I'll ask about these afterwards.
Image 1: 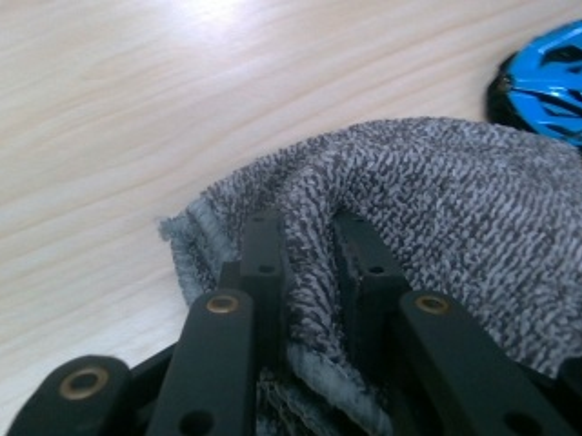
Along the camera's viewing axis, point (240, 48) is 0.185 m out.
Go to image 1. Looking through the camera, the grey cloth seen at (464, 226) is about 0.101 m away.
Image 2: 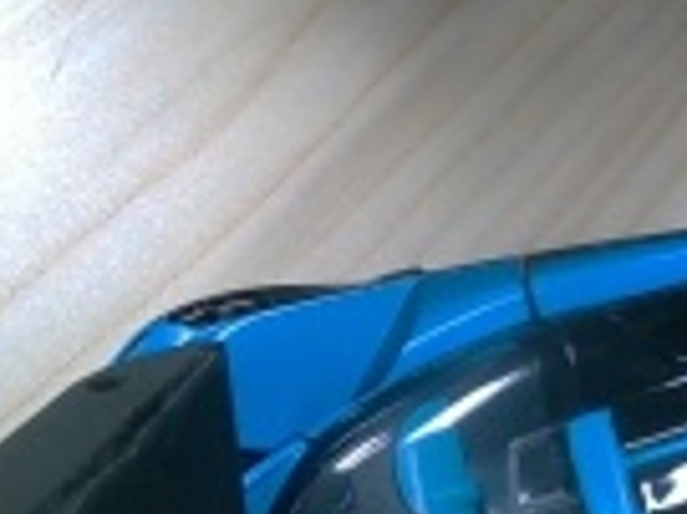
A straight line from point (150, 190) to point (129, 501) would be 0.092 m long.
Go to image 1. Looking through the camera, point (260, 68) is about 0.181 m away.
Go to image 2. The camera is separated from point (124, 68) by 0.179 m.
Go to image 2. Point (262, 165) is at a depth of 0.164 m.
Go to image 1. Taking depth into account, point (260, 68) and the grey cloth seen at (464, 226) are 0.121 m apart.
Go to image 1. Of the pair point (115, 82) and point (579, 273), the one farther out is point (115, 82).
